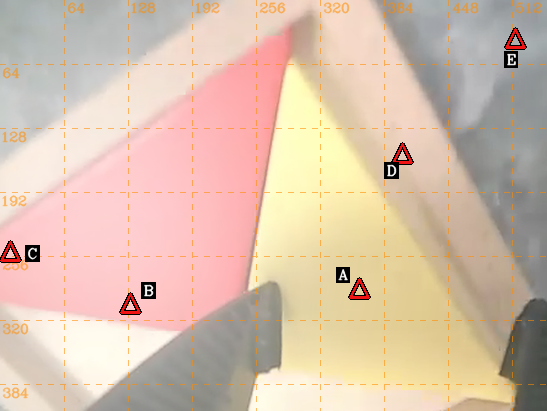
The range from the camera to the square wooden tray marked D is 111 millimetres.
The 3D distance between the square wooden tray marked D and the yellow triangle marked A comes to 34 millimetres.
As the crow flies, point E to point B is 100 millimetres.
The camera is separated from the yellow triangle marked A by 126 millimetres.
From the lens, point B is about 128 millimetres away.
